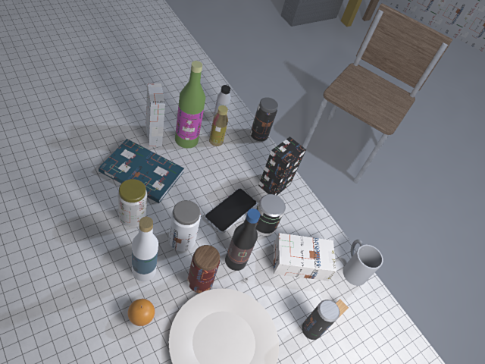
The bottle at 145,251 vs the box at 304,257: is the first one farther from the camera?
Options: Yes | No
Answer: No
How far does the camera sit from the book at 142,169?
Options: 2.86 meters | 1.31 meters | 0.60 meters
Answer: 1.31 meters
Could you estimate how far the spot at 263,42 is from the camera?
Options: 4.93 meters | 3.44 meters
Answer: 3.44 meters
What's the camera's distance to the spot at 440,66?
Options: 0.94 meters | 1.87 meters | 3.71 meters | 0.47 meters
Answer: 3.71 meters
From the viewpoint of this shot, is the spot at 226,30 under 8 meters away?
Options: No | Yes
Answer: Yes
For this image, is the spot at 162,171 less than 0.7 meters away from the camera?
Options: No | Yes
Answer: No
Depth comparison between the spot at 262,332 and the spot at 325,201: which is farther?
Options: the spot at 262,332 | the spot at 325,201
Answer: the spot at 325,201
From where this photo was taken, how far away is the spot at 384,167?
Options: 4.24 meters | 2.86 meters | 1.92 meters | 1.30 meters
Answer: 2.86 meters
